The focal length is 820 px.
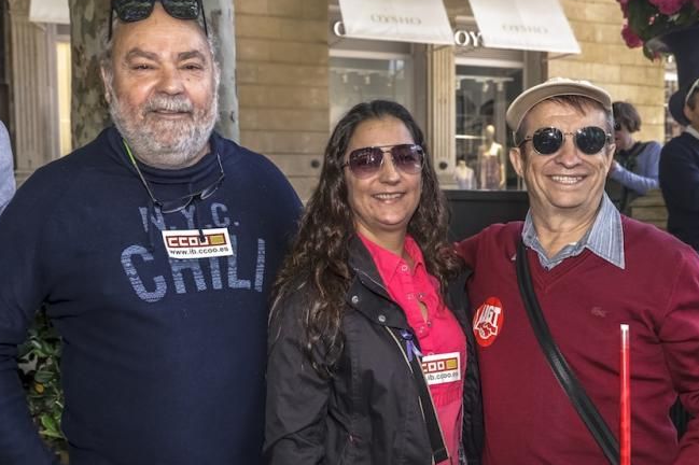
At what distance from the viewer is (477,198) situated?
11.1 ft

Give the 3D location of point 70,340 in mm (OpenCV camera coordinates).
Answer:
(-615, 240, 1839)

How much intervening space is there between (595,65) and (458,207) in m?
9.92

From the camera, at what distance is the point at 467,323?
6.58 ft

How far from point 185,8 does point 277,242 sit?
0.58 metres

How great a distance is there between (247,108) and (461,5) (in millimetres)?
3501

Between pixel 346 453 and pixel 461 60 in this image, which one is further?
pixel 461 60

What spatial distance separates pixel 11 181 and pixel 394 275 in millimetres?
1248

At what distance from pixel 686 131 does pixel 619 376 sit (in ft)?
10.4

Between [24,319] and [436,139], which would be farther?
[436,139]

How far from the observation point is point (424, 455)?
1792 millimetres

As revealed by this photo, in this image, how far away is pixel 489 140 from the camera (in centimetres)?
1249

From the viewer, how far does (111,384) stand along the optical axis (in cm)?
178

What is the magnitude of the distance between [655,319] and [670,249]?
0.57ft

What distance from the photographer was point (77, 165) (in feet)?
6.12

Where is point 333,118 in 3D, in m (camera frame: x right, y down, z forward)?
(-0.22, -1.63, 11.90)

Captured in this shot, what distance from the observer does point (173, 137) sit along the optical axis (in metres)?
1.86

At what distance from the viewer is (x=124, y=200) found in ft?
6.01

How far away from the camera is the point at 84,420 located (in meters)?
1.82

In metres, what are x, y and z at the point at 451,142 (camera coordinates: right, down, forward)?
(1.50, -1.31, 11.93)
